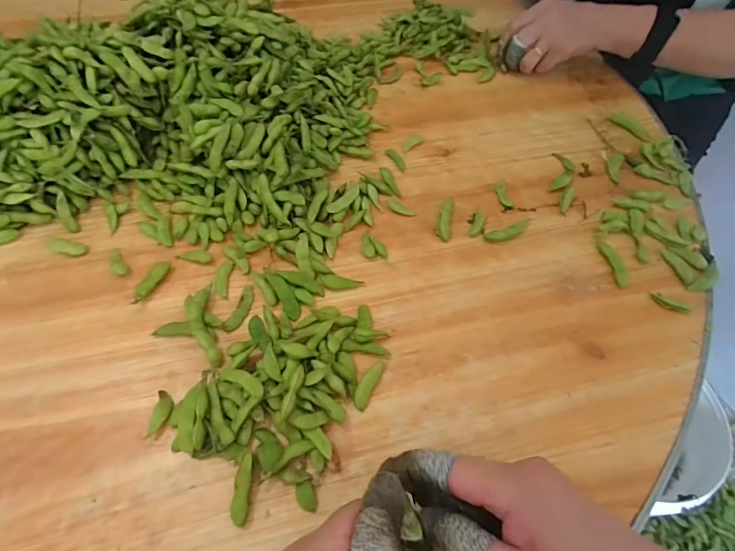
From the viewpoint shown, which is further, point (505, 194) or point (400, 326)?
point (505, 194)

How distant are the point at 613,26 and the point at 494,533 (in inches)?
24.35

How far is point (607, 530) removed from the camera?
191 millimetres

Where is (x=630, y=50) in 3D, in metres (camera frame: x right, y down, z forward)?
(0.350, -0.299, 0.558)

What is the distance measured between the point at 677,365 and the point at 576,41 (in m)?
0.436

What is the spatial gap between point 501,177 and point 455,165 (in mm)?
54

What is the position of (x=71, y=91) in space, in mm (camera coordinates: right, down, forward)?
(-288, -179, 413)

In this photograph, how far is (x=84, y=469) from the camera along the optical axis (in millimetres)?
298

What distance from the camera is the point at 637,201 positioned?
45.3 centimetres

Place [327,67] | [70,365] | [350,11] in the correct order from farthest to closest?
[350,11]
[327,67]
[70,365]

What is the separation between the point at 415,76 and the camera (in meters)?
0.583

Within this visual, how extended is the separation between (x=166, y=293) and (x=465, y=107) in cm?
43.2

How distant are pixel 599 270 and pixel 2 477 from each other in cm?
51.1

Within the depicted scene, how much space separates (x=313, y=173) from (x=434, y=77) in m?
0.262

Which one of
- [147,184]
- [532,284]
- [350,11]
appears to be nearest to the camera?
[532,284]

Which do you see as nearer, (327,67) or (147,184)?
(147,184)

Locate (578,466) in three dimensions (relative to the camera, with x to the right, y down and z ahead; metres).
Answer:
(0.156, 0.141, 0.310)

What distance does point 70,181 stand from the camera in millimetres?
416

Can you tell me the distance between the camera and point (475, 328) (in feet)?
1.211

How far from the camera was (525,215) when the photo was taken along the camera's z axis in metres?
0.440

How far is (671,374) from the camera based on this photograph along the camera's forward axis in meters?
0.350

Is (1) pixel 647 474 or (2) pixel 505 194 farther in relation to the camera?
(2) pixel 505 194

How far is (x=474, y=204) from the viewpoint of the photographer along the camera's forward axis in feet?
1.484
